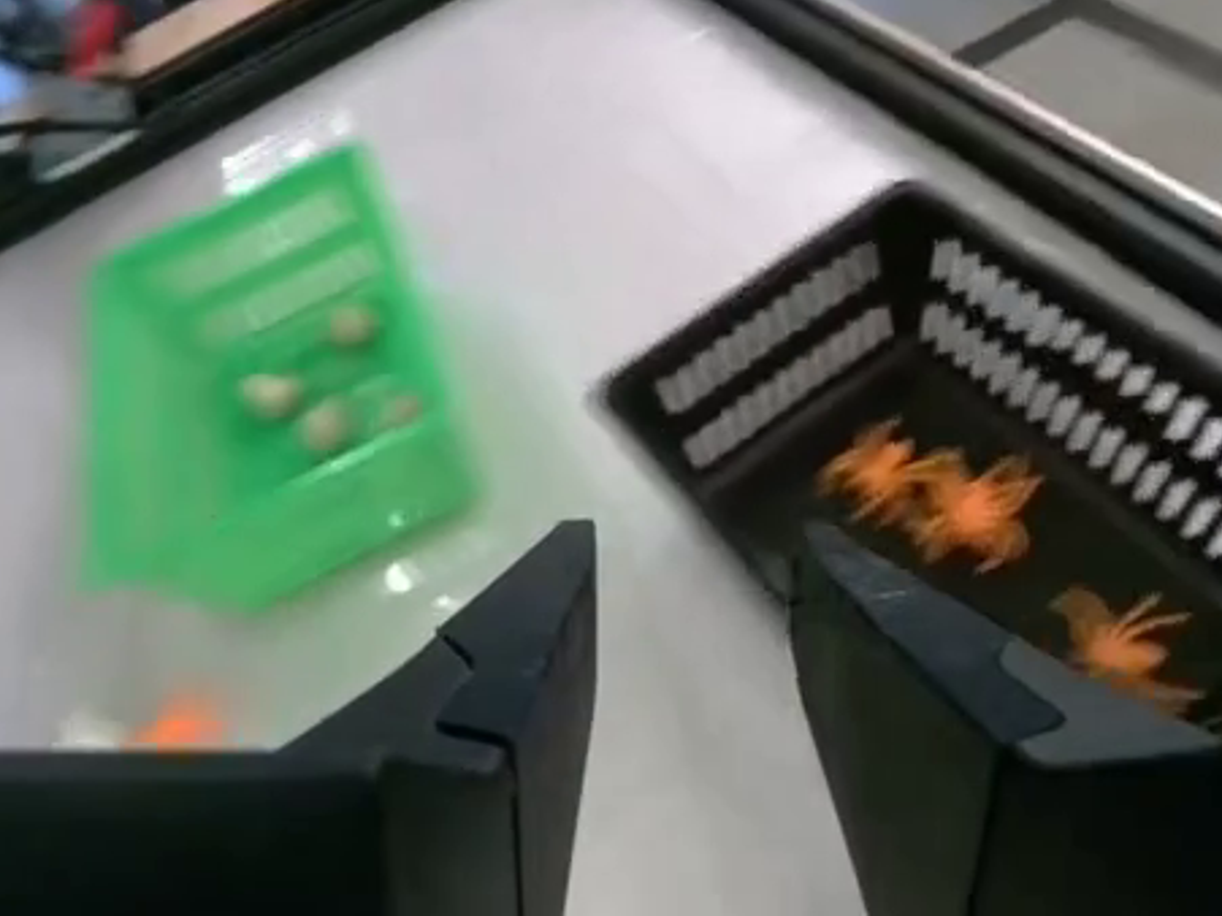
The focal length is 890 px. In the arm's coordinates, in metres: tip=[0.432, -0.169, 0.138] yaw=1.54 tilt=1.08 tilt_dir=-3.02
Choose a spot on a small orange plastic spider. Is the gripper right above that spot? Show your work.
Small orange plastic spider: pixel (871, 472)
Going straight down, the gripper lands at: (824, 851)
Gap right in the picture ≈ 0.027 m
Gap up in the picture ≈ 0.095 m
Picture right, in the arm's axes = (cos(yaw), sin(yaw)) = (cos(1.54), sin(1.54)) = (0.031, 1.000)
Picture up, in the arm's axes = (-sin(yaw), cos(yaw)) = (-1.000, 0.031)
Move = gap right * picture right + gap up * picture up = 0.027 * (0.031, 1.000) + 0.095 * (-1.000, 0.031) = (-0.094, 0.030) m
New position = tip + move = (0.432, -0.169) + (-0.094, 0.030) = (0.338, -0.139) m
Distance to move = sqrt((-0.094)^2 + 0.030^2) = 0.099 m
Lined up (within 0.02 m)? 0.099 >= 0.02, so no
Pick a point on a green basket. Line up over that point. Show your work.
Green basket: pixel (258, 510)
Going straight down, the gripper lands at: (824, 851)
Gap right in the picture ≈ -0.137 m
Gap up in the picture ≈ 0.082 m
Picture right, in the arm's axes = (cos(yaw), sin(yaw)) = (cos(1.54), sin(1.54)) = (0.031, 1.000)
Picture up, in the arm's axes = (-sin(yaw), cos(yaw)) = (-1.000, 0.031)
Move = gap right * picture right + gap up * picture up = -0.137 * (0.031, 1.000) + 0.082 * (-1.000, 0.031) = (-0.086, -0.134) m
New position = tip + move = (0.432, -0.169) + (-0.086, -0.134) = (0.346, -0.303) m
Distance to move = sqrt((-0.086)^2 + (-0.134)^2) = 0.159 m
Already lined up (within 0.02 m)? 0.159 >= 0.02, so no
